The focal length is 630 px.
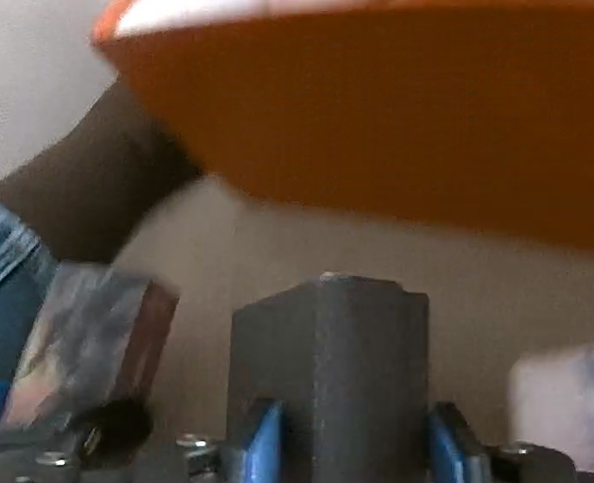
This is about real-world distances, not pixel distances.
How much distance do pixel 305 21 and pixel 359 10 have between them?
0.02 meters

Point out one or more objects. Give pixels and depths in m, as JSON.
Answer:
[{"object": "dark grey book", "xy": [347, 417], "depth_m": 0.123}]

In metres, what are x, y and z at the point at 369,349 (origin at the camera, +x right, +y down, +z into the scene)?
(0.015, 0.022, 0.130)

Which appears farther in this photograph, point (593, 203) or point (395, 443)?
point (593, 203)

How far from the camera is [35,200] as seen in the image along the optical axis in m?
0.33

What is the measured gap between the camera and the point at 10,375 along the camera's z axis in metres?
0.31

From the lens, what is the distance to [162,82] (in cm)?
24.7

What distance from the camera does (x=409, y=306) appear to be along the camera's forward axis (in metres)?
0.14

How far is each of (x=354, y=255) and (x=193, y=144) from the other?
3.50 inches

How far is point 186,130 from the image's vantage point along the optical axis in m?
0.28

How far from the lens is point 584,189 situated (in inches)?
7.14

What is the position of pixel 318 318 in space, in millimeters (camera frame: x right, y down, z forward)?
(4, 16, 129)

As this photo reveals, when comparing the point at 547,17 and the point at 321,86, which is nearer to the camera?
the point at 547,17

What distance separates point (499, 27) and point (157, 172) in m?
0.26

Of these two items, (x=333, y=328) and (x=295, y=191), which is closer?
(x=333, y=328)

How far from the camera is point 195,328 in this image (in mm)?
298

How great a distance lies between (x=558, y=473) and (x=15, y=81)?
420 mm

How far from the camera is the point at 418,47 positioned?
162mm
